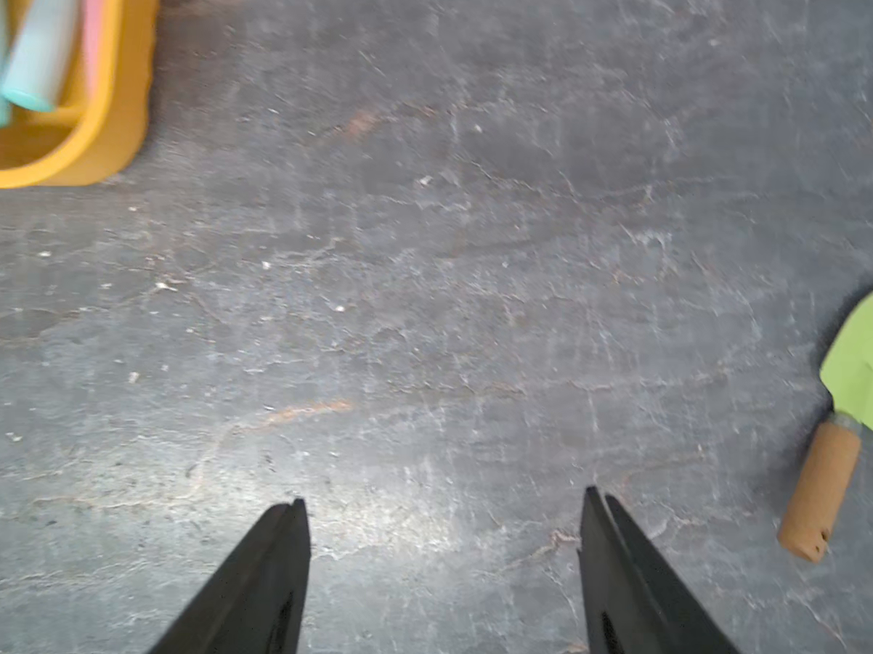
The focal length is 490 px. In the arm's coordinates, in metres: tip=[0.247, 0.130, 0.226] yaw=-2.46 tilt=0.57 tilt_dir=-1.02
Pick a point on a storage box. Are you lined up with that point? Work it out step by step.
Storage box: pixel (126, 93)
Spot straight below the gripper: (411, 388)
Error right in the image ~ -0.152 m
Error up in the image ~ 0.151 m
Image right, in the arm's axes = (cos(yaw), sin(yaw)) = (cos(-2.46), sin(-2.46)) = (-0.777, -0.630)
Image up, in the arm's axes = (-sin(yaw), cos(yaw)) = (0.630, -0.777)
Move = error right * image right + error up * image up = -0.152 * (-0.777, -0.630) + 0.151 * (0.630, -0.777) = (0.213, -0.022) m
Goal = tip + move = (0.247, 0.130) + (0.213, -0.022) = (0.460, 0.108) m
Length of the move = sqrt(0.213**2 + (-0.022)**2) = 0.214 m
Lined up (within 0.02 m)? 0.214 >= 0.02, so no
